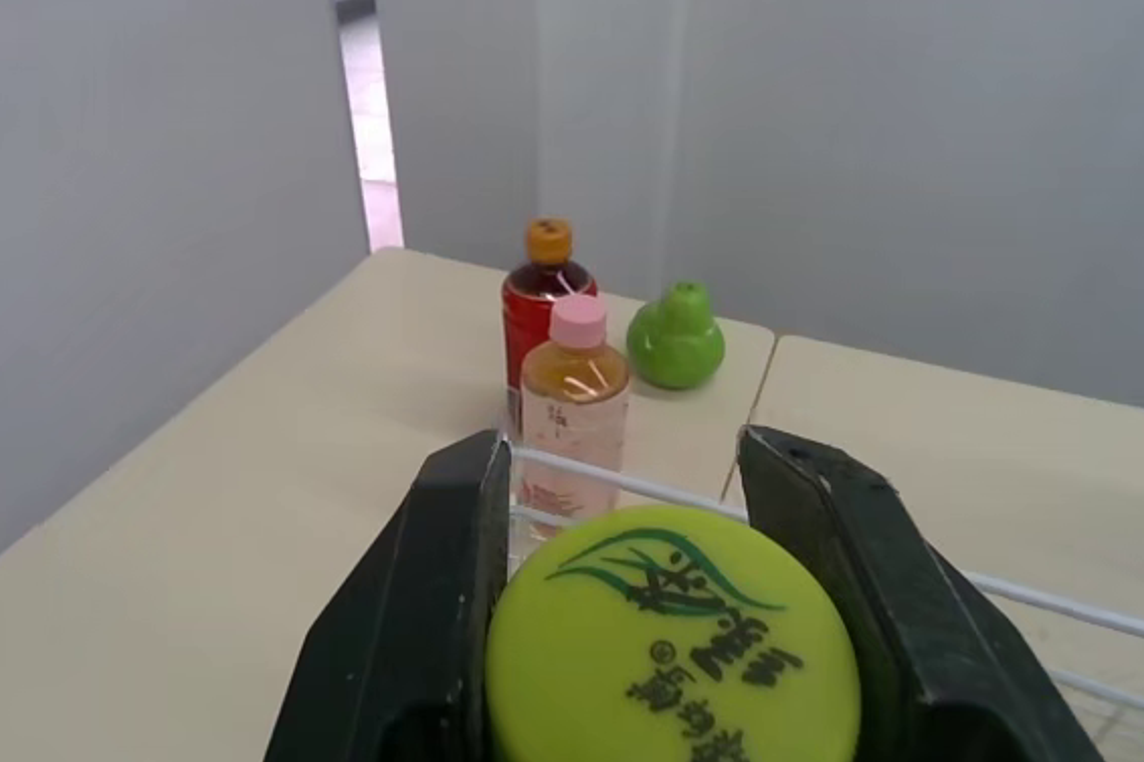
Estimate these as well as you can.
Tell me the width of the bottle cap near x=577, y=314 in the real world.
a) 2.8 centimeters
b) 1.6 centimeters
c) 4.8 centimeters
a

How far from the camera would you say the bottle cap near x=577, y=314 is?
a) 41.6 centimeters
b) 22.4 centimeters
a

